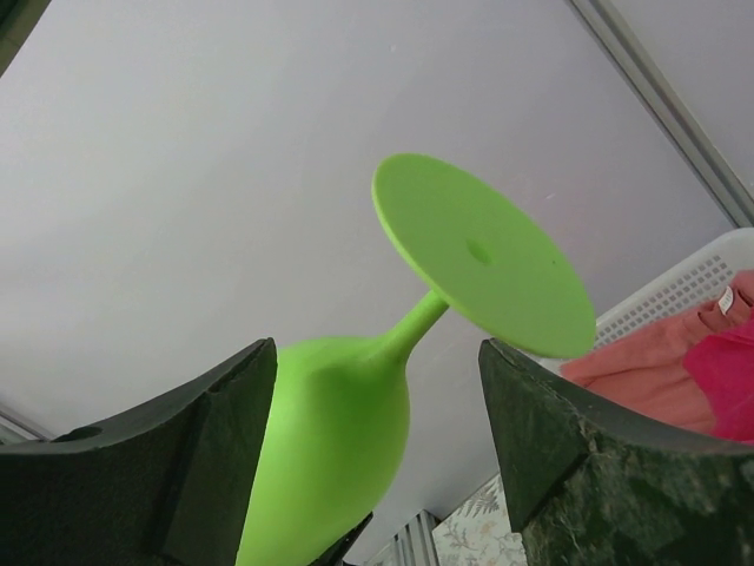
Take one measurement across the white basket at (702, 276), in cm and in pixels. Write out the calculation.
Real size: about 5.9 cm
Opposite edges: (664, 273), (687, 307)
Size in pixels = sqrt((687 - 664)^2 + (307 - 273)^2) = 41 px
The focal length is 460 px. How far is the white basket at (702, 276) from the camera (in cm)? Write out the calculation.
Depth = focal length * real size / size in pixels = 460 * 5.9 / 41 = 66.2 cm
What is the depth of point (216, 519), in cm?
9.6
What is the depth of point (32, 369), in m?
0.750
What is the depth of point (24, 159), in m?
0.639
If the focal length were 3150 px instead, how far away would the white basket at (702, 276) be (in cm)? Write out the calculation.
Depth = focal length * real size / size in pixels = 3150 * 5.9 / 41 = 453.3 cm
